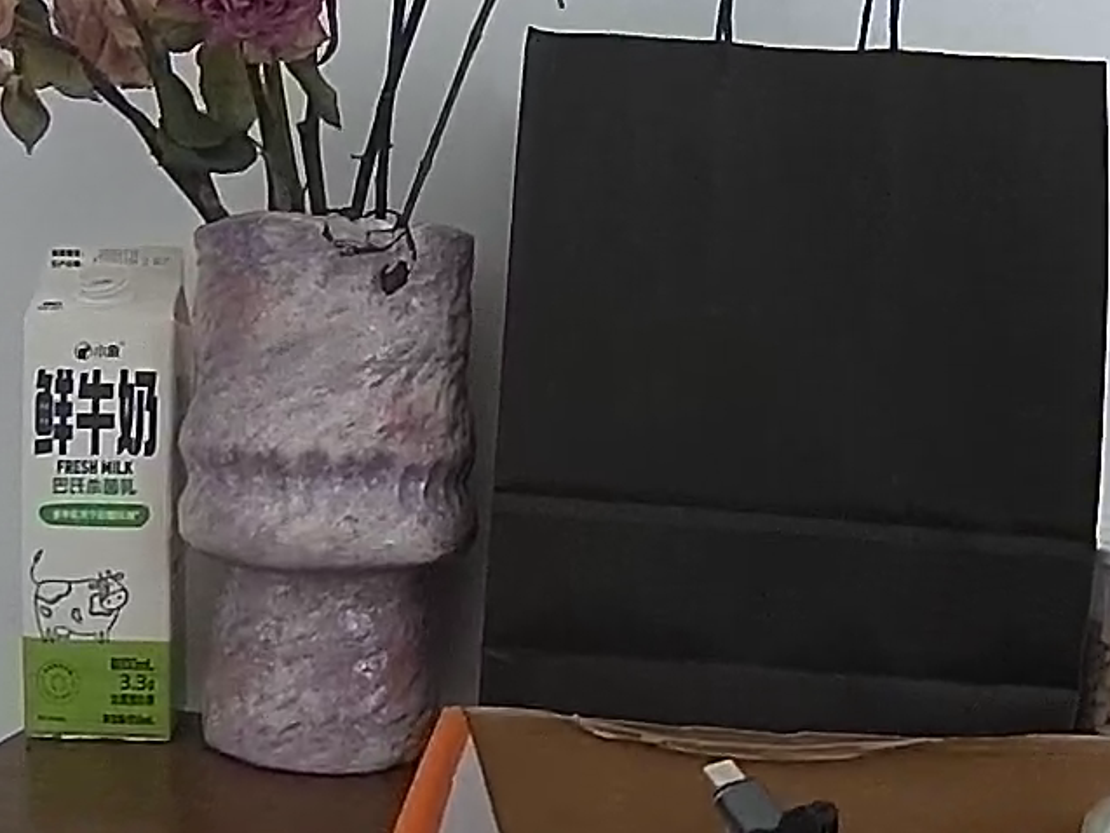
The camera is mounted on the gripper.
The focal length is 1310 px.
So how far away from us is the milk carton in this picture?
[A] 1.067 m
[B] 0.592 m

B

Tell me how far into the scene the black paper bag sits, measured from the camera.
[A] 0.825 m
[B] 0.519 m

B

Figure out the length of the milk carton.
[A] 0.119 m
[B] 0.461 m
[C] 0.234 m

C

